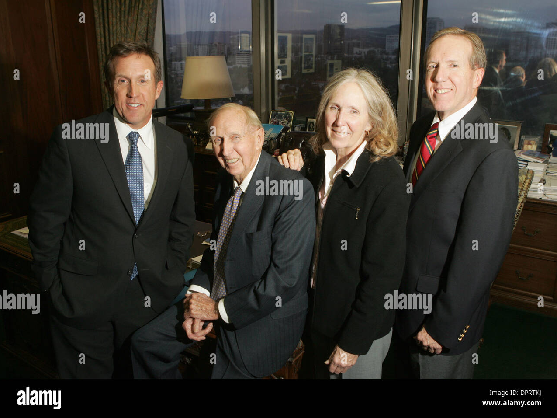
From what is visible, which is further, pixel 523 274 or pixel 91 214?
pixel 523 274

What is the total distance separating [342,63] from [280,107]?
0.84 metres

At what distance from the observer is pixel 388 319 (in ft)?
5.66

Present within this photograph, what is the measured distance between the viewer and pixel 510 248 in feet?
11.2

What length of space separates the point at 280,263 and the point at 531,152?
2.65m

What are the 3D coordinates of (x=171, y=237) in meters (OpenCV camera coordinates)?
(-0.49, 0.13, 2.17)

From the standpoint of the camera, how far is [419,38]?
12.6 ft

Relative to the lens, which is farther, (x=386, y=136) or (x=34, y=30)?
(x=34, y=30)

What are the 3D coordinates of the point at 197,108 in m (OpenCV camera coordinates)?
(-0.86, -1.07, 5.06)

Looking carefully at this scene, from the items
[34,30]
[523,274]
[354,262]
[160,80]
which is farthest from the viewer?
[34,30]

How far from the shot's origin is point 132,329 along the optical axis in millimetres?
2011

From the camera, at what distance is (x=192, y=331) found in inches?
73.3

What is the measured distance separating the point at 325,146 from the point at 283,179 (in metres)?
0.22

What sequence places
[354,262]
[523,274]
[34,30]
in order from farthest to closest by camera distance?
[34,30] > [523,274] > [354,262]

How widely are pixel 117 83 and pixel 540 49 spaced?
3.08m

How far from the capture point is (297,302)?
1.81 m

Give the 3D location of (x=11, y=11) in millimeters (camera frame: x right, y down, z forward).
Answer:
(-2509, -1854, 4449)

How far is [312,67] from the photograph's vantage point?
15.1 ft

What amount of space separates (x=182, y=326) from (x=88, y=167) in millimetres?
739

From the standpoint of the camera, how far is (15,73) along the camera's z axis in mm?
4586

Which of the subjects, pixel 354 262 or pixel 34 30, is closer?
pixel 354 262

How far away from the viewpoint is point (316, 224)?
1.80 m

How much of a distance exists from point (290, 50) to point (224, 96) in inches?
31.5
